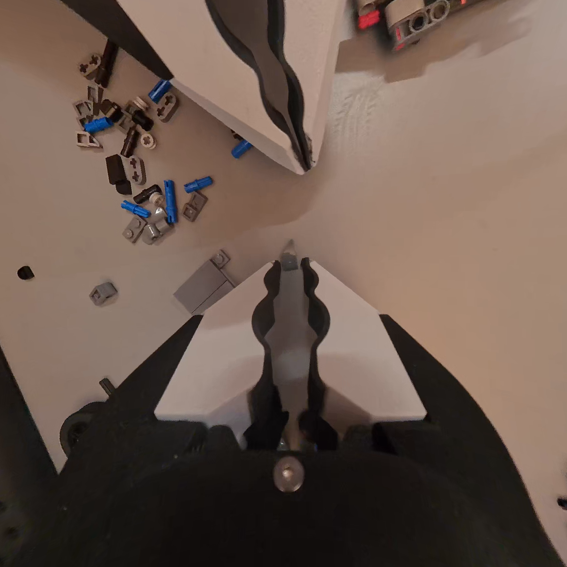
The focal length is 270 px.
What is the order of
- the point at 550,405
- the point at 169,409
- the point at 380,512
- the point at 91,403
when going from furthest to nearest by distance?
the point at 91,403, the point at 550,405, the point at 169,409, the point at 380,512

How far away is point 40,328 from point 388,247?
23.3cm

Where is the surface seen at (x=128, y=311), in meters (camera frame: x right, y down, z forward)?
(-0.099, 0.018, 0.177)

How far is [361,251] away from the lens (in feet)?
0.49

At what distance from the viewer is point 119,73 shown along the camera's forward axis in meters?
0.16

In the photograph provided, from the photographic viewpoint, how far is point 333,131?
5.70 inches

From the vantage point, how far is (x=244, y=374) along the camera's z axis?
0.07 metres

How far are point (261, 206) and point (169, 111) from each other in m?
0.07

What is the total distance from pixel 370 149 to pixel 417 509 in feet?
0.49

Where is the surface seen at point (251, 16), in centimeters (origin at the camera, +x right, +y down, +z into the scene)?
(-1.6, -13.9, 14.3)

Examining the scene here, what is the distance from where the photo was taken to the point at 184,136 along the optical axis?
0.16m

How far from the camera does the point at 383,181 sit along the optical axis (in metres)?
0.14

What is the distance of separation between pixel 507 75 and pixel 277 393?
8.25 inches

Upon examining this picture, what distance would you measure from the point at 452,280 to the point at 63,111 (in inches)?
9.64

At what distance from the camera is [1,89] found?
168 millimetres

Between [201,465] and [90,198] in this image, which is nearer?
[201,465]

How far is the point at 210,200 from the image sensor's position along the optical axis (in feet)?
0.52

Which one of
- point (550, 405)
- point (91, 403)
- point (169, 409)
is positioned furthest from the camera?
point (91, 403)

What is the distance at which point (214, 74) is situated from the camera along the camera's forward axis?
0.08 m

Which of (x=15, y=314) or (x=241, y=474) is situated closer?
(x=241, y=474)

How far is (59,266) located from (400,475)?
217mm

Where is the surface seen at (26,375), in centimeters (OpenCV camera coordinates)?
(-18.1, 6.5, 19.5)

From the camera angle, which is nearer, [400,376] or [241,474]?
[241,474]
